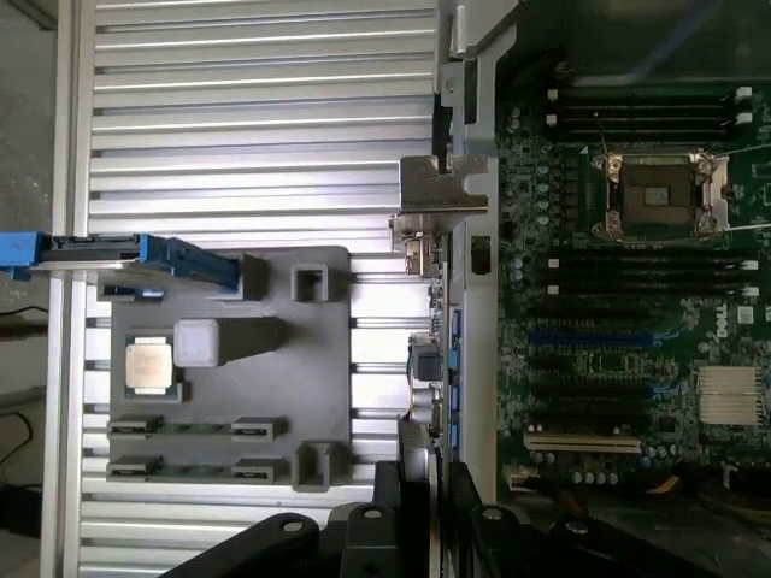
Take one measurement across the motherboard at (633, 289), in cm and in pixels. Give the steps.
Physical span ≈ 31.6 cm
Edge pixels: (633, 89), (633, 484)
Apparent span = 484 − 89 = 395 px
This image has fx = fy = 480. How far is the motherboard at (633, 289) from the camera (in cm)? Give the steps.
Depth = focal length × physical span ÷ apparent span = 480 × 31.6 ÷ 395 = 38.4 cm
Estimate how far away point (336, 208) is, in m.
0.425
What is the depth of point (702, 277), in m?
0.371
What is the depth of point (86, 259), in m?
0.276
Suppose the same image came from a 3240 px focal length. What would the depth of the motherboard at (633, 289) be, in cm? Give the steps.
Depth = focal length × physical span ÷ apparent span = 3240 × 31.6 ÷ 395 = 259.2 cm
